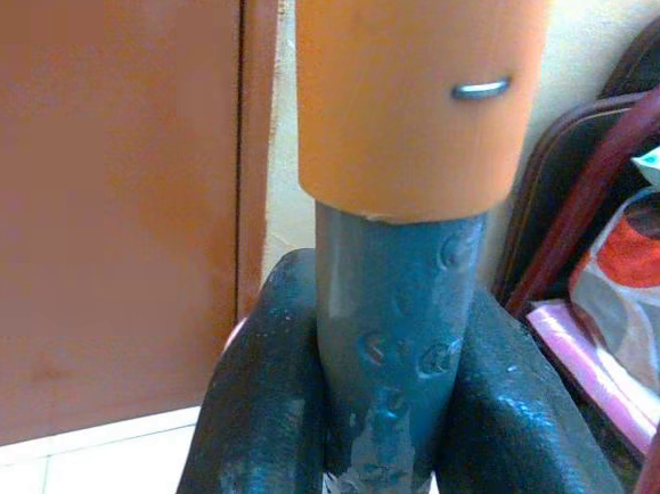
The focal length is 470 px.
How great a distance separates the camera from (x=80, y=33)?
0.450 metres

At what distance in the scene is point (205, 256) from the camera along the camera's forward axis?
0.688m

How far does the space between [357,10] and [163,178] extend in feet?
1.888

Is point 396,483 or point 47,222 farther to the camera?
point 47,222

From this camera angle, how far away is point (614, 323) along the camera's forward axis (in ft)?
2.277

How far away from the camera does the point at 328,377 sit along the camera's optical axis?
6.5 centimetres

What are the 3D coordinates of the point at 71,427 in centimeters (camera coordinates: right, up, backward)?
(-46.2, -32.3, -82.4)

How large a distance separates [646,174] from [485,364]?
0.716 metres

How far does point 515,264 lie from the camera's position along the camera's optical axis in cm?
81.2

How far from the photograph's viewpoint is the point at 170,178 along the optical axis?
584mm

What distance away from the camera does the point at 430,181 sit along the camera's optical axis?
56mm

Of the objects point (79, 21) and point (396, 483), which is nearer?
point (396, 483)

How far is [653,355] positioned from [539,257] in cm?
21.0

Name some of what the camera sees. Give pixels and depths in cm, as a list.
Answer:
- shaft (390,360): 5.9 cm

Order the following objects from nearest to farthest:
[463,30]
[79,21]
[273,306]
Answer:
[463,30]
[273,306]
[79,21]

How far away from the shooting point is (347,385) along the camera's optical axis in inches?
2.46

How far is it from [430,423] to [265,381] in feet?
0.079

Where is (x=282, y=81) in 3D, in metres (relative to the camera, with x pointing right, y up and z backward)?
(-0.057, 0.197, -0.552)
